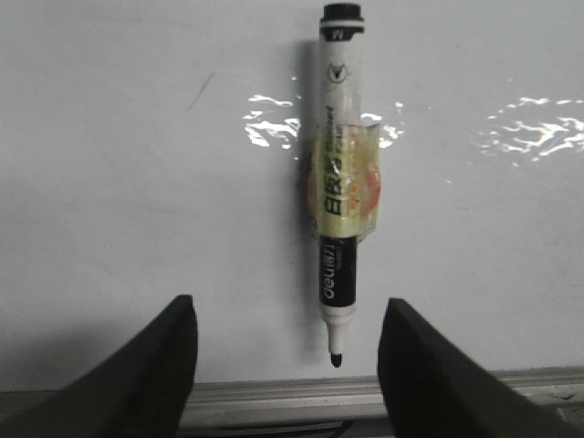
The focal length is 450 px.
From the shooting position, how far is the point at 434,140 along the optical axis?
0.191 m

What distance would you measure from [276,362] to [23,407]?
10.3 centimetres

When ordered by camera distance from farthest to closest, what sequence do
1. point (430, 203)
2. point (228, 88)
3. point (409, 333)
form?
point (430, 203) > point (228, 88) > point (409, 333)

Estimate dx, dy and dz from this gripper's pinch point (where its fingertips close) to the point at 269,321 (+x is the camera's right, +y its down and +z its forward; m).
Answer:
(-0.010, 0.019, 0.080)

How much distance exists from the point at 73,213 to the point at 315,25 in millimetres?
117

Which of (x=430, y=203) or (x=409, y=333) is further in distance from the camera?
(x=430, y=203)

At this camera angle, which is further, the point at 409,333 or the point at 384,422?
the point at 384,422

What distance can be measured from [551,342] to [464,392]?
0.187 m

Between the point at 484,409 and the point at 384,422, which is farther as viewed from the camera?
the point at 384,422

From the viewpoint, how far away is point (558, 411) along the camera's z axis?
229 mm

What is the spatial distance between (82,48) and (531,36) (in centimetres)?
17.7

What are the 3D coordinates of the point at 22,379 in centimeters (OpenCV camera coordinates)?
(-10.8, 7.1, 18.1)

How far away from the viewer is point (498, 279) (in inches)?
8.38

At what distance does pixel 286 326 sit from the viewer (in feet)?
0.649

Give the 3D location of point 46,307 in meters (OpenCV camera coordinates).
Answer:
(-0.096, 0.042, 0.177)

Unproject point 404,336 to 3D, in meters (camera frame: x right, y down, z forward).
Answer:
(0.024, 0.029, 0.097)

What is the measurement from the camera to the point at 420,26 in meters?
0.180

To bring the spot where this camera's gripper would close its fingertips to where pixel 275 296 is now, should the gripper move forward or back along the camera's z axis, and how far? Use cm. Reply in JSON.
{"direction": "forward", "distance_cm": 7.7}

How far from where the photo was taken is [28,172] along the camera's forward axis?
0.166m

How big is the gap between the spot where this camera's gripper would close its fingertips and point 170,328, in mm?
35

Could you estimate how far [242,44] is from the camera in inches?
6.71

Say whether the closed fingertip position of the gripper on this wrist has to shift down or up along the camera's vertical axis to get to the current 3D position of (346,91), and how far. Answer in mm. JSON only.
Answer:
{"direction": "up", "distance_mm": 71}

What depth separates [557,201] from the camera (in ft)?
0.684

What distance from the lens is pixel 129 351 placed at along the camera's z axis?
8.3 cm

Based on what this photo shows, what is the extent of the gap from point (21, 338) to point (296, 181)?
0.124m

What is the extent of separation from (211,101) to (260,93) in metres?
0.019

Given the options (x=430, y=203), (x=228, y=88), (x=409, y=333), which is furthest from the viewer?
(x=430, y=203)
